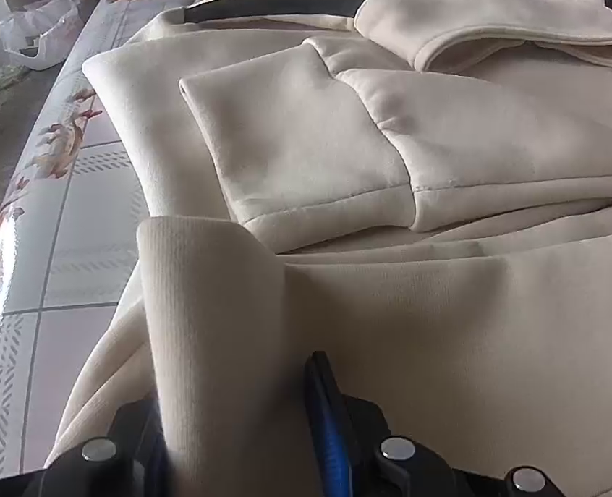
- Tell me how far into the scene the spot at column 539, row 232 sits, measured from the camera.
- Approx. 14.4 cm.
- Depth estimate for the cream zip jacket @ column 461, row 146, please.
- Approx. 16.2 cm.
- distance camera the spot at column 442, row 327
- Approx. 12.7 cm.
